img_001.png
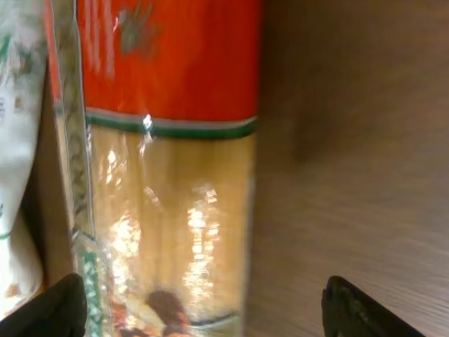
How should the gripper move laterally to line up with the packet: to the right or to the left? left
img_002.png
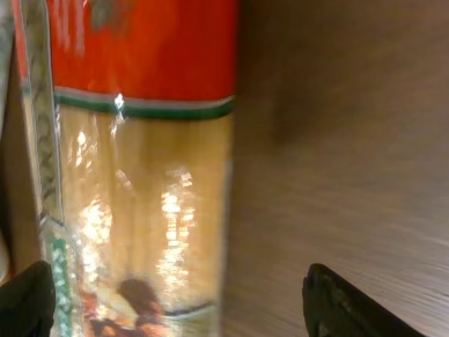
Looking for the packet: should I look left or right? left
